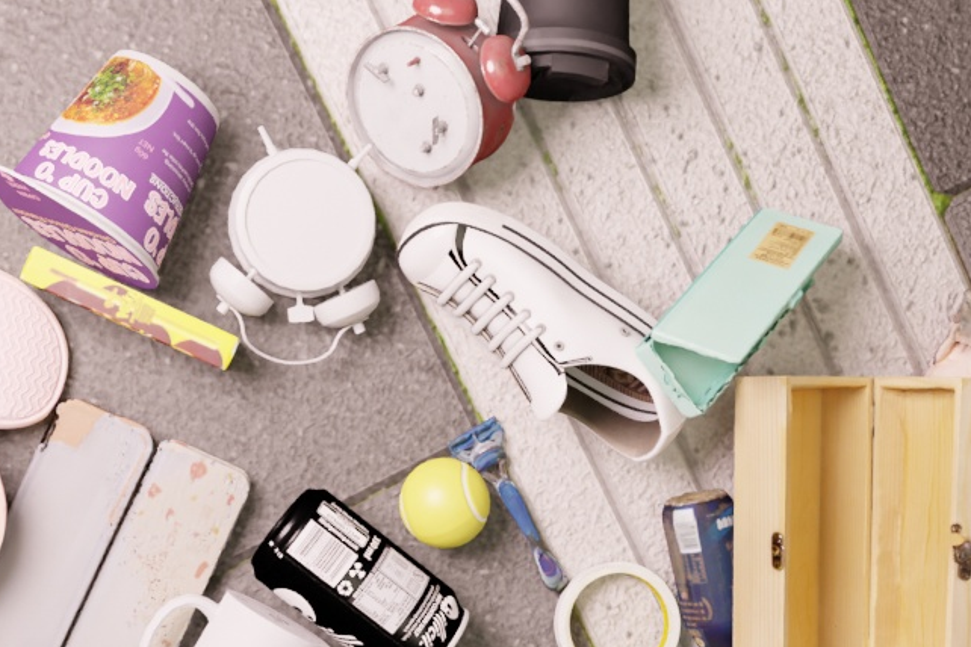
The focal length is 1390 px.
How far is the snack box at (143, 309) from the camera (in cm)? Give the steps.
Edges: (24, 261), (234, 355)
True size parallel to the image plane ~ 15.9 cm
Size in the image = sqrt((234 - 24)**2 + (355 - 261)**2) = 230 px
Depth = focal length * true size / size in the image = 1390 * 15.9 / 230 = 96.1 cm
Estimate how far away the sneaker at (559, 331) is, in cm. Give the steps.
Edges: (405, 228), (680, 430)
True size parallel to the image plane ~ 24.0 cm
Size in the image = sqrt((680 - 405)**2 + (430 - 228)**2) = 341 px
Depth = focal length * true size / size in the image = 1390 * 24.0 / 341 = 97.8 cm
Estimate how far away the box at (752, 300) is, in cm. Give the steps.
Edges: (832, 226), (678, 410)
True size parallel to the image plane ~ 17.0 cm
Size in the image = sqrt((832 - 678)**2 + (410 - 226)**2) = 240 px
Depth = focal length * true size / size in the image = 1390 * 17.0 / 240 = 98.5 cm
